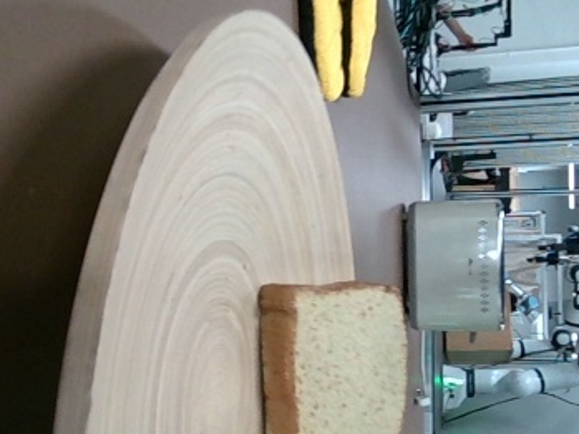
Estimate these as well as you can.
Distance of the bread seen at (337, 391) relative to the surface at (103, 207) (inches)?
9.0in.
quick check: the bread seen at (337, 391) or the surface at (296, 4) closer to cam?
The bread seen at (337, 391).
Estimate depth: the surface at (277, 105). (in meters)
0.280m.
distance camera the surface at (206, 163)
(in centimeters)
22.6cm.
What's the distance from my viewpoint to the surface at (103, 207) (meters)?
0.136m.
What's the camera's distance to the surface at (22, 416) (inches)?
6.3in.
